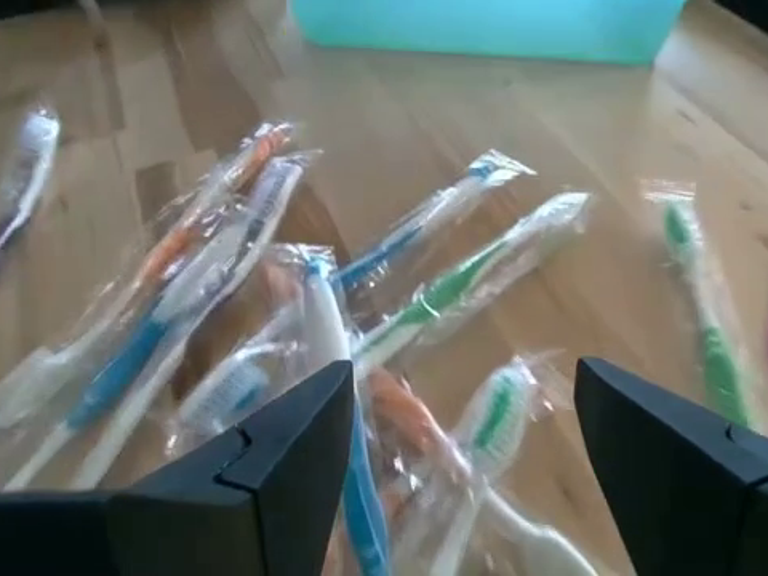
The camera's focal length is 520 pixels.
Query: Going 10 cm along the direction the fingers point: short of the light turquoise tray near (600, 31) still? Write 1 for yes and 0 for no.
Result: 1
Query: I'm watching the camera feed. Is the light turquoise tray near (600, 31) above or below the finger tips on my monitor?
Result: Above.
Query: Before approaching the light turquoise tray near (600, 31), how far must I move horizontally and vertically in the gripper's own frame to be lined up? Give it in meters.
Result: Right by 0.093 m, then up by 0.090 m.
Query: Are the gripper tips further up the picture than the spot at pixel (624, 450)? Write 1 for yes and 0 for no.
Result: 1.
